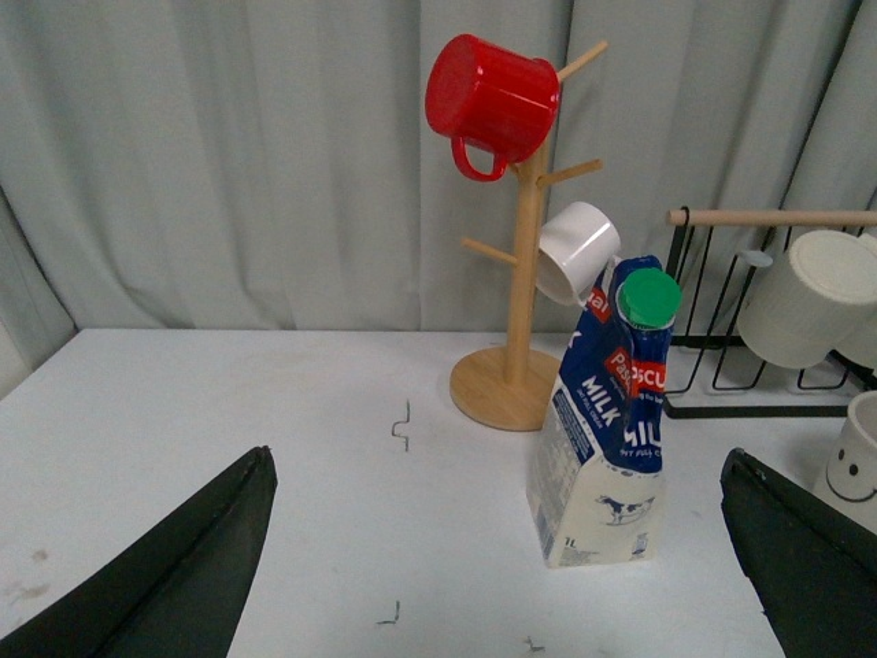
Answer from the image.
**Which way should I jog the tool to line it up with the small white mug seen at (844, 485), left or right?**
right

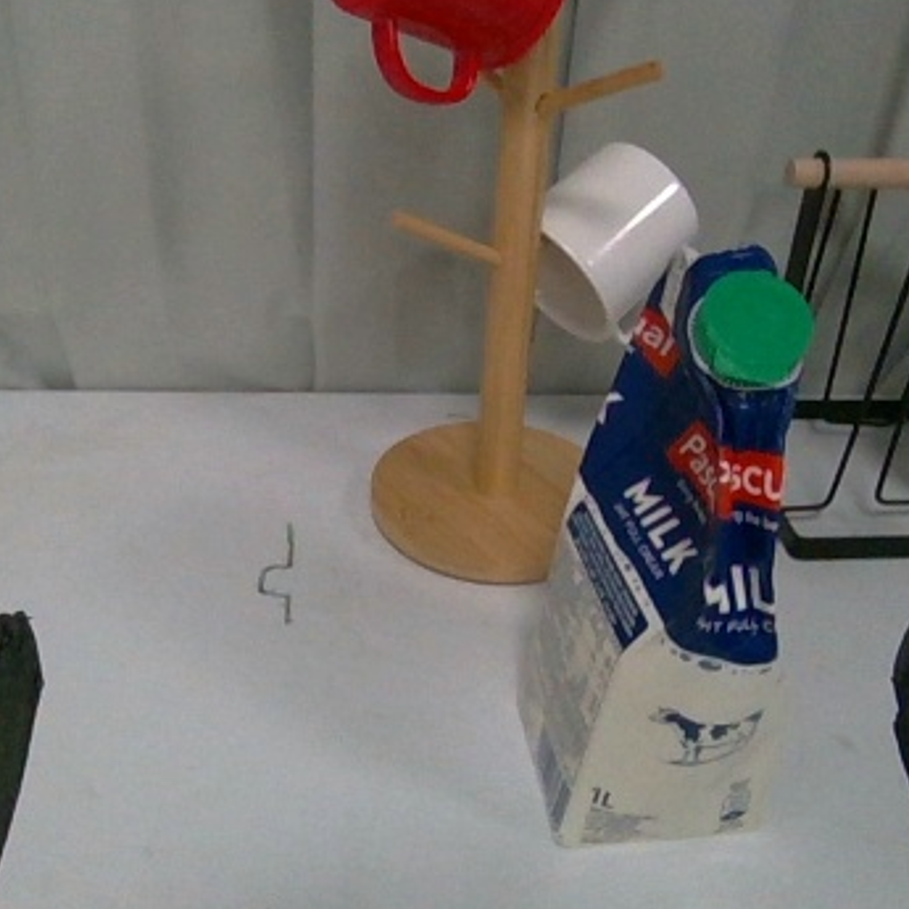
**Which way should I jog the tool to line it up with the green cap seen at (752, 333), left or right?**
right

